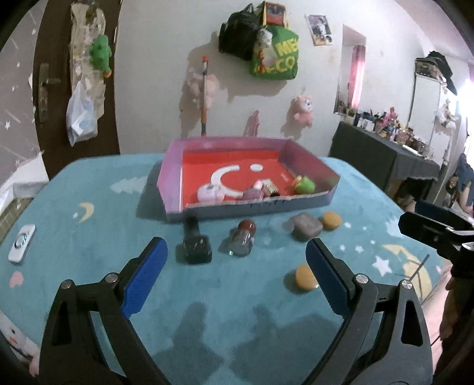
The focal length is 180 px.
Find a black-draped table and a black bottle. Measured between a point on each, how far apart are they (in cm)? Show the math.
Black-draped table: at (385, 154), depth ≈ 89.1 cm
Black bottle: at (195, 243), depth ≈ 22.1 cm
Difference in the image plane ≈ 108.4 cm
Depth difference = 89.1 − 22.1 = 67.0 cm
Total distance = √(difference in the image plane² + depth difference²) = √(108.4² + 67.0²) = 127.4 cm
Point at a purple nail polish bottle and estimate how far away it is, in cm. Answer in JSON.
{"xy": [253, 192], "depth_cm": 32.1}
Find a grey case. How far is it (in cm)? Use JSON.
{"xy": [307, 227], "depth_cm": 26.2}
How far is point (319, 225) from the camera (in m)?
0.266
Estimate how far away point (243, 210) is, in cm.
28.0
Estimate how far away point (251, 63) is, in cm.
97.1
